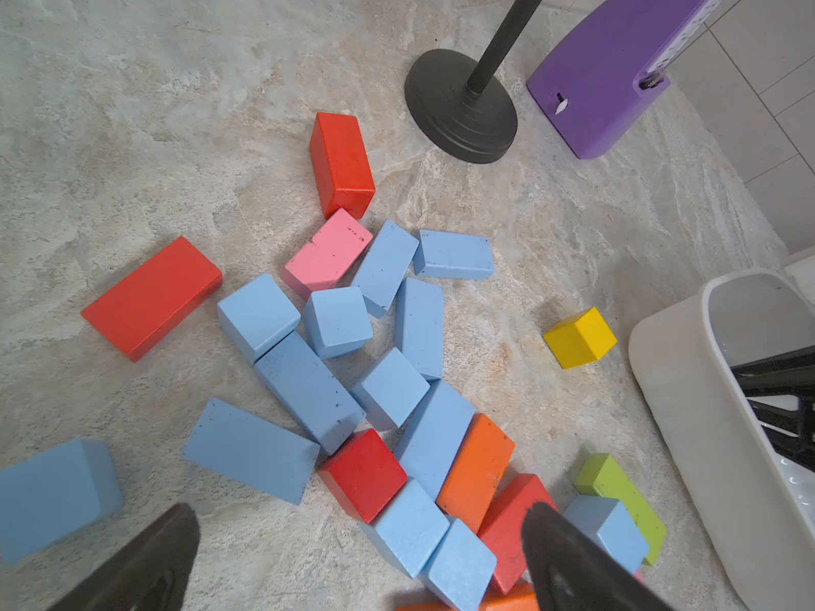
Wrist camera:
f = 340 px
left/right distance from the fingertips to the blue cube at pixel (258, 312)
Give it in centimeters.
left 5.0 cm
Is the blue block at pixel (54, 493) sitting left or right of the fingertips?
left
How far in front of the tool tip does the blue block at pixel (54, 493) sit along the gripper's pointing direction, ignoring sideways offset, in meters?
0.020 m
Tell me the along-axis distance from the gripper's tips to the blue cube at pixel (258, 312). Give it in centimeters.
8.7 cm
